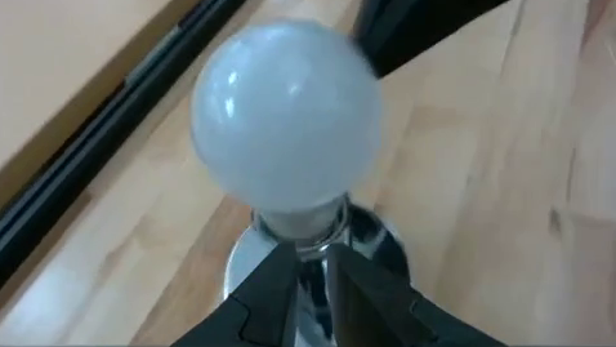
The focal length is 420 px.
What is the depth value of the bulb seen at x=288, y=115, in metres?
0.109 m, roughly.
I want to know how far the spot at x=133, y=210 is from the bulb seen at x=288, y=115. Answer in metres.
Just about 0.204 m.
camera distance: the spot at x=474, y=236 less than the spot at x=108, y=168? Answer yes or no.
Yes.
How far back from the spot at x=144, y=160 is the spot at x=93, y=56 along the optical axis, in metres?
0.079 m farther.
